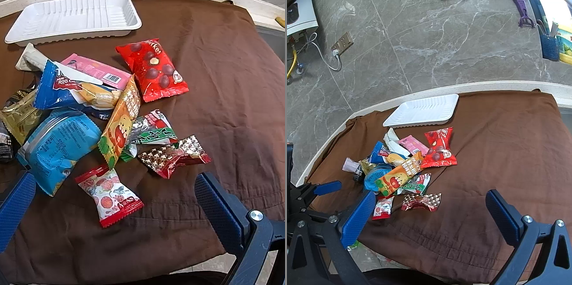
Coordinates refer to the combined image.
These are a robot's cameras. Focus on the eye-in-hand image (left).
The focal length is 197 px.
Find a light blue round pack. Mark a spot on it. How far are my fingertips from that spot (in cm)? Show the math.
Where the fingertips would meet: pixel (115, 171), depth ≈ 13.1 cm
Light blue round pack: pixel (57, 144), depth ≈ 23.9 cm
Ahead = object depth - fingertip depth = 23.9 - 13.1 = 10.8 cm
Right of the fingertips ≈ -7.3 cm
Down from the fingertips ≈ -0.5 cm
Straight-line distance = sqrt(ahead^2 + right^2 + down^2) = sqrt(10.8^2 + (-7.3)^2 + (-0.5)^2) = 13.0 cm
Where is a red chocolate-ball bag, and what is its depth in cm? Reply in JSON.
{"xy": [152, 69], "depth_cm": 31.0}
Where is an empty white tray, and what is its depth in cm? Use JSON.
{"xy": [73, 20], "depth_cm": 48.7}
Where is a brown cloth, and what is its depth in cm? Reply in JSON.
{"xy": [232, 92], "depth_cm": 34.5}
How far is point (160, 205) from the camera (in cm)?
22.5
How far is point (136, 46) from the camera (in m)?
0.339
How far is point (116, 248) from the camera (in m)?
0.195
